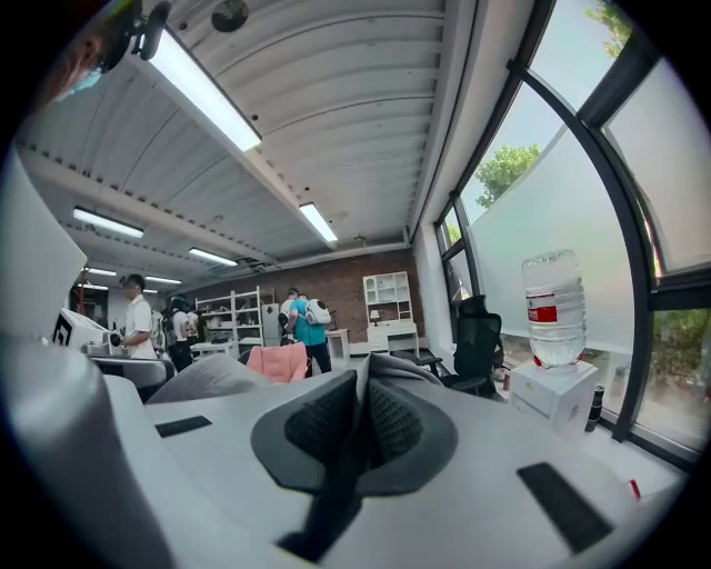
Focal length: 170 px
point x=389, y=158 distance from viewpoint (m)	1.86
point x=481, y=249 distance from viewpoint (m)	1.79
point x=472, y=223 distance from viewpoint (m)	1.89
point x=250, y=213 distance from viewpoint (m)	2.60
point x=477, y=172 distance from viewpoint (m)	1.49
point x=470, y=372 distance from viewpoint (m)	1.21
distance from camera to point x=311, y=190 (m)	2.32
